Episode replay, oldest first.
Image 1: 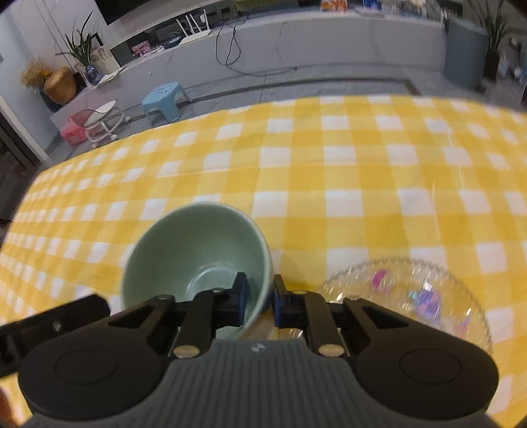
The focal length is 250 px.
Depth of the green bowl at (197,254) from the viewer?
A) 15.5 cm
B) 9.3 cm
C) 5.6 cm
A)
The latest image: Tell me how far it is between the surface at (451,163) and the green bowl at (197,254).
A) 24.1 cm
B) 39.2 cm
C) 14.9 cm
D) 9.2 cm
A)
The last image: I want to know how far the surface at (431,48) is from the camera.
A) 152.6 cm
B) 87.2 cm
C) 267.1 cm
B)
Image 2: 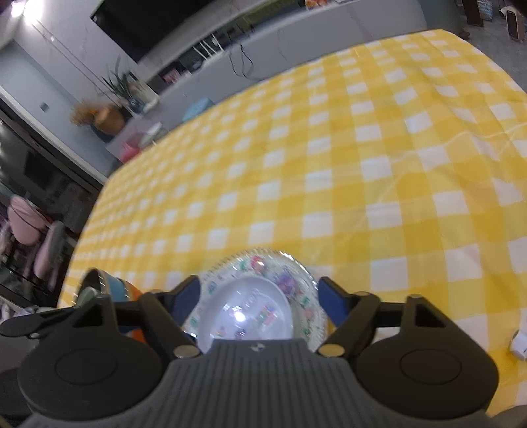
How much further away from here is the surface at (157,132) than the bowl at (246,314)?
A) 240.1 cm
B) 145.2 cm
B)
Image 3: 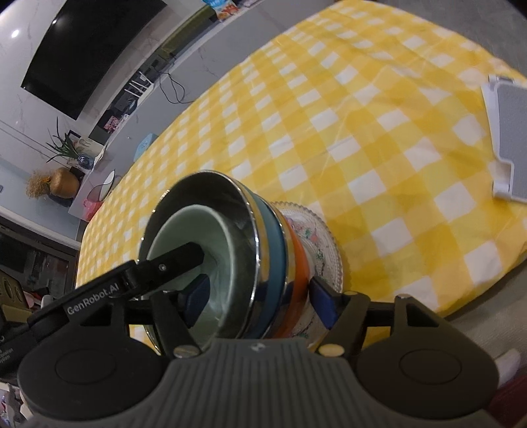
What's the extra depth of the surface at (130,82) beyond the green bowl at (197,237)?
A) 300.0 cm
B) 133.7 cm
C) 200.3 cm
B)
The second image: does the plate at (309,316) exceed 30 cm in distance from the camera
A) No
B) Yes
A)
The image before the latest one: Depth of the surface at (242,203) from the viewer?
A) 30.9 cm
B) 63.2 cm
A)
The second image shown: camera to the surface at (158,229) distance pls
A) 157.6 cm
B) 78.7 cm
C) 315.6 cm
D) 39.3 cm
D)
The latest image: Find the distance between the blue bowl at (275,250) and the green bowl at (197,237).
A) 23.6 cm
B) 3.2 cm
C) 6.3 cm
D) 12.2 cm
C)
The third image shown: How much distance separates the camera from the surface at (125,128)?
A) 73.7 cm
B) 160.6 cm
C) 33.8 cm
B)
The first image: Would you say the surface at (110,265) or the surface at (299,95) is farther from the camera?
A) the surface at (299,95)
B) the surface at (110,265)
A)
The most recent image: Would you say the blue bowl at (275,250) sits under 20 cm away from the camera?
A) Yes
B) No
A)
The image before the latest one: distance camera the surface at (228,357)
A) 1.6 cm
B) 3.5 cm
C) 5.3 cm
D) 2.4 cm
C)
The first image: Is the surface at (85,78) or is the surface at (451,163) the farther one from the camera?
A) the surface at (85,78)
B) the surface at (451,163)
A)
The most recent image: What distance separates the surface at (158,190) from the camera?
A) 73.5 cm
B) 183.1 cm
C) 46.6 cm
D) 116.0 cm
C)
